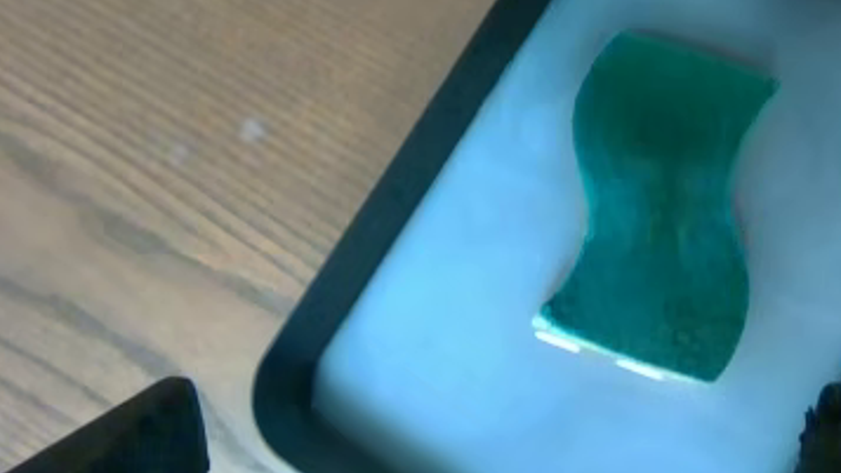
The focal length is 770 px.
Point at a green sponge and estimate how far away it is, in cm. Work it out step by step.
Position in the image: (649, 302)
Edges: (635, 362), (687, 48)
Size in the image = √((687 − 635)² + (362 − 48)²) = 318 px
Physical size ≈ 11.2 cm
Distance from the camera = focal length × physical size / size in the image = 770 × 11.2 / 318 = 27.1 cm
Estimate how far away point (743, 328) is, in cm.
26.3
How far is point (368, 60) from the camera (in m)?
0.32
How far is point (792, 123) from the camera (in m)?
0.30
